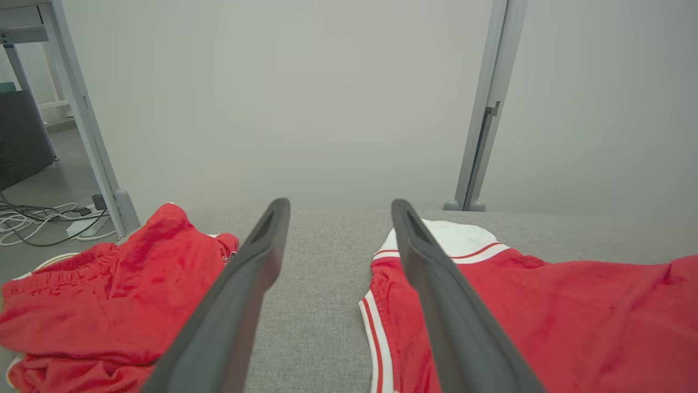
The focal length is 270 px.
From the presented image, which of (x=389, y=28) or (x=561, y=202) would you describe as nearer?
(x=389, y=28)

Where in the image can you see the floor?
(69, 174)

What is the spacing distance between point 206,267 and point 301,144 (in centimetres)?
48.2

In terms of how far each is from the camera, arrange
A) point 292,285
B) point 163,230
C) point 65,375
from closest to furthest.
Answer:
point 65,375 → point 292,285 → point 163,230

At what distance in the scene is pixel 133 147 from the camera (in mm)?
742

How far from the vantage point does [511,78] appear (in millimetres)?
603

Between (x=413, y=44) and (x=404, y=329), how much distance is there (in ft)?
1.897

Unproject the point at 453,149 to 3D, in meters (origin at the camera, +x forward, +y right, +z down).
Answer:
(0.685, 0.271, -0.101)

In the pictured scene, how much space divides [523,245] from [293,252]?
0.976 ft

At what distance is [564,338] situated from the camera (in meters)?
0.207

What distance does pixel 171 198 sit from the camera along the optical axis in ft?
2.630

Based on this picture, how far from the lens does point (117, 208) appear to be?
856 millimetres

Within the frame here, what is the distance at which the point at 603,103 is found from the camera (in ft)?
1.989

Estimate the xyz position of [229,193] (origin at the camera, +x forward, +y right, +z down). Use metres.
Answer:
(0.786, -0.352, 0.013)

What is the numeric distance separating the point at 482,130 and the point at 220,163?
0.708 m

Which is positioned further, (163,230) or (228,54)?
(228,54)

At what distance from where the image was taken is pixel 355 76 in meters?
0.623

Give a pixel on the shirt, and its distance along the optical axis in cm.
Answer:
(545,316), 22.7 cm

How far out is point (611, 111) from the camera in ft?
2.008
